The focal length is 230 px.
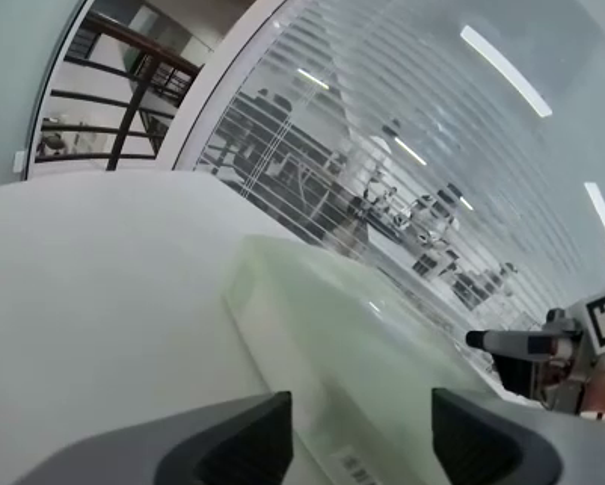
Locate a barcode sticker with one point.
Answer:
(361, 475)

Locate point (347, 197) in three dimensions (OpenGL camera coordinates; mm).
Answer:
(81, 85, -420)

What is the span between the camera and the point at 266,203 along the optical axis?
1.496ft

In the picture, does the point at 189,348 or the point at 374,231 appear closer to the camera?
the point at 189,348

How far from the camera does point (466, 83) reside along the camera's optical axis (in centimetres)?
31.5

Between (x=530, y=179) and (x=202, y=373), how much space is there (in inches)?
22.68

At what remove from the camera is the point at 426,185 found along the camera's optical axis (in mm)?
378

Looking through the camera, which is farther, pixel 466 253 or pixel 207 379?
pixel 466 253

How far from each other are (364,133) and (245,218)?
0.819 ft

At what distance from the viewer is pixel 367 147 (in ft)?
1.285

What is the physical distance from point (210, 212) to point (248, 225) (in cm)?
6.1

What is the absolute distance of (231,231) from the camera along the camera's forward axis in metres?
0.290

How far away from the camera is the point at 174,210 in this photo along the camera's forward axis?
0.247m

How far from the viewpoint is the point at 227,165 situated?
0.457m

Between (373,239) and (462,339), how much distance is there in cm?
32.9

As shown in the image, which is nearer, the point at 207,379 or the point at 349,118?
the point at 207,379

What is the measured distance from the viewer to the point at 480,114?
320mm

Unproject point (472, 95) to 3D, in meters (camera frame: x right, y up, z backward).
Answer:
(0.287, 0.287, -0.317)
